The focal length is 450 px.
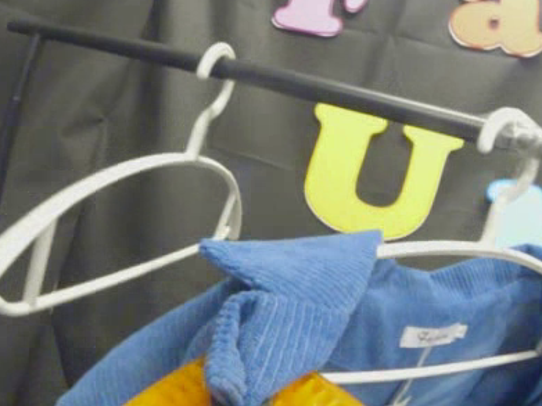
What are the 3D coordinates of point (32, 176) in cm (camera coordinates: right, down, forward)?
(-54.8, -5.0, 91.5)

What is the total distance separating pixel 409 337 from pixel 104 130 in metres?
0.99

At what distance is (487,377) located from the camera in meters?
0.29

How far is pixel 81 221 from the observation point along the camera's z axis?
1.06 meters

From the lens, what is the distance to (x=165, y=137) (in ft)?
3.39

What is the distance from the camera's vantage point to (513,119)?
9.37 inches

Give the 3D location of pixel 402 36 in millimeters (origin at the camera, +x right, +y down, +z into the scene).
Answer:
(339, -453, 991)

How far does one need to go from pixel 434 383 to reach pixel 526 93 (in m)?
0.88

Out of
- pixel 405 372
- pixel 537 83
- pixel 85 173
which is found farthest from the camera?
pixel 85 173

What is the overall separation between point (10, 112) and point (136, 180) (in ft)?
2.06

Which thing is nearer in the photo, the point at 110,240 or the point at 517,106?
the point at 517,106

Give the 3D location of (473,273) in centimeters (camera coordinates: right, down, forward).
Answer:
(15.1, 6.6, 30.5)

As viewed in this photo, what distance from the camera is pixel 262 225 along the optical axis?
100.0 centimetres

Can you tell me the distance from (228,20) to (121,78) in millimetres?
339

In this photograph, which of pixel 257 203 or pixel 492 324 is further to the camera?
pixel 257 203

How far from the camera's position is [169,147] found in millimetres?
1031

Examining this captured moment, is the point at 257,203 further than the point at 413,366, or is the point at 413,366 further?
the point at 257,203

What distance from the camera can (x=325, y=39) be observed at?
1.04m

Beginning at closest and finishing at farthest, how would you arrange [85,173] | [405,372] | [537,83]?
[405,372]
[537,83]
[85,173]

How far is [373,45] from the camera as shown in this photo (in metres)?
1.01

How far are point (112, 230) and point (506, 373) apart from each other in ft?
3.09

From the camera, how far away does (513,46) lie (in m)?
0.89

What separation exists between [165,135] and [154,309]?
0.48 metres
